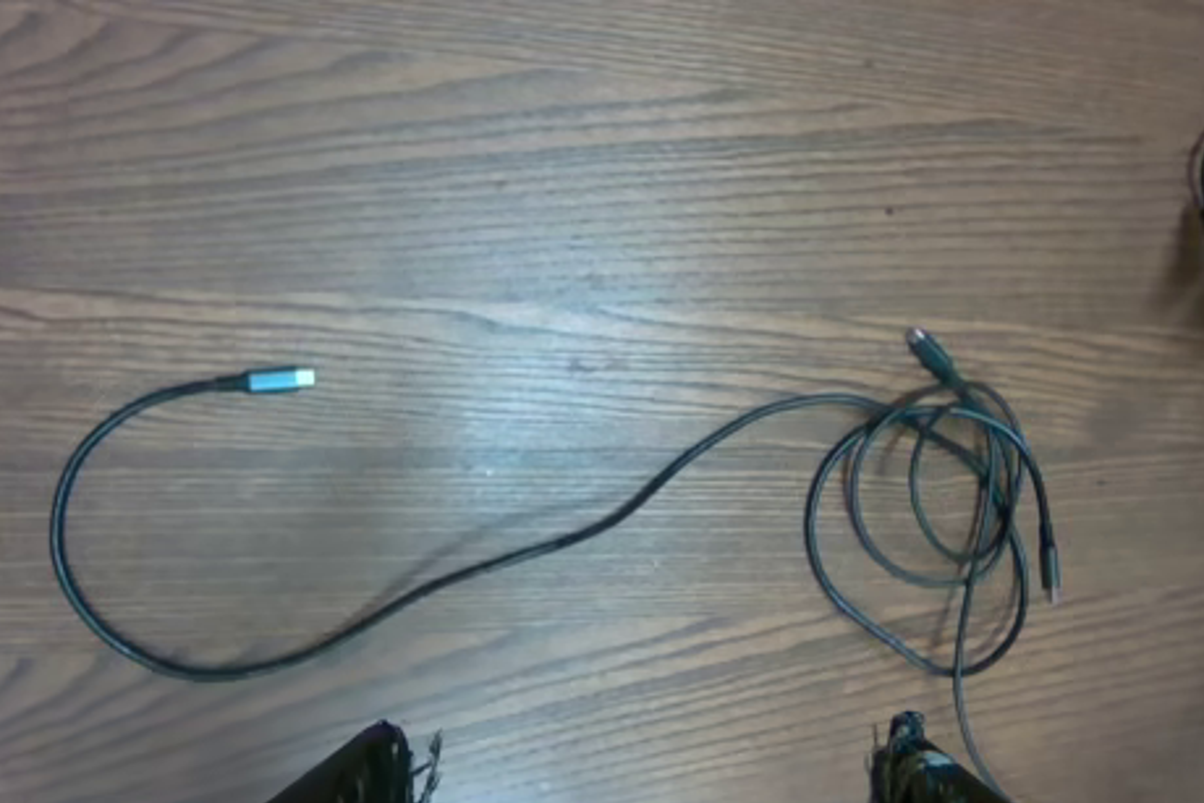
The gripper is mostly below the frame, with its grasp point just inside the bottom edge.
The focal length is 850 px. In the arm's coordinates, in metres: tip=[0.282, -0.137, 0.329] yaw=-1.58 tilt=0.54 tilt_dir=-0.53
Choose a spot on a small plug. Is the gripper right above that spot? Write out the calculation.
Small plug: pixel (297, 377)
Where the gripper would land: (457, 540)
Offset right in the image ≈ -0.075 m
Offset up in the image ≈ 0.076 m
Image right, in the arm's axes = (cos(yaw), sin(yaw)) = (cos(-1.58), sin(-1.58)) = (-0.009, -1.000)
Image up, in the arm's axes = (-sin(yaw), cos(yaw)) = (1.000, -0.009)
Move = offset right · image right + offset up · image up = -0.075 · (-0.009, -1.000) + 0.076 · (1.000, -0.009) = (0.077, 0.074) m
Target = tip + move = (0.282, -0.137) + (0.077, 0.074) = (0.359, -0.063) m
Length of the move = √(0.077² + 0.074²) = 0.107 m
Lined up (within 0.02 m)? 0.107 ≥ 0.02, so no
